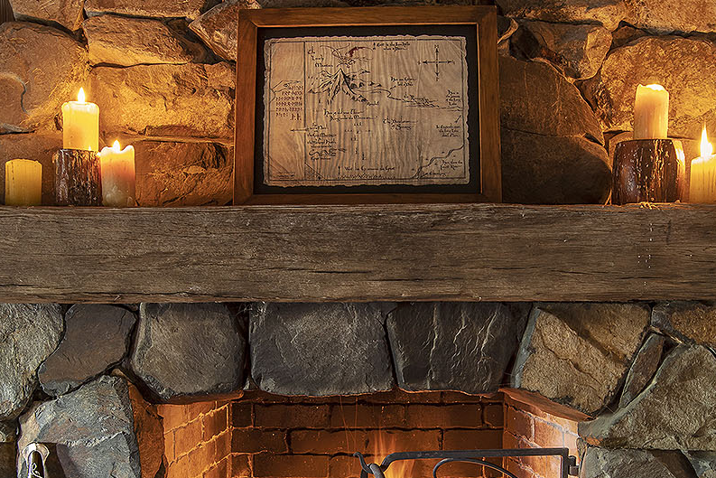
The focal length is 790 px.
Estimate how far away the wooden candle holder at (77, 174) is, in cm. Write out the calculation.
Endpoints: (77, 149), (77, 206)
Physical span ≈ 12.0 cm
Apparent span = 206 - 149 = 57 px
Depth = focal length * physical span / apparent span = 790 * 12.0 / 57 = 166.3 cm
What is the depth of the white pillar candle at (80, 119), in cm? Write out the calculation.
Endpoints: (82, 88), (82, 150)
Physical span ≈ 13.5 cm
Apparent span = 150 - 88 = 62 px
Depth = focal length * physical span / apparent span = 790 * 13.5 / 62 = 172.0 cm
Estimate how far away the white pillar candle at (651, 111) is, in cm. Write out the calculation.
Endpoints: (651, 84), (650, 139)
Physical span ≈ 11.7 cm
Apparent span = sqrt((651 - 650)^2 + (139 - 84)^2) = 55 px
Depth = focal length * physical span / apparent span = 790 * 11.7 / 55 = 168.1 cm
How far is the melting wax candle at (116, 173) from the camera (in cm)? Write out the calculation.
Endpoints: (117, 139), (120, 207)
Physical span ≈ 14.4 cm
Apparent span = sqrt((120 - 117)^2 + (207 - 139)^2) = 68 px
Depth = focal length * physical span / apparent span = 790 * 14.4 / 68 = 167.3 cm
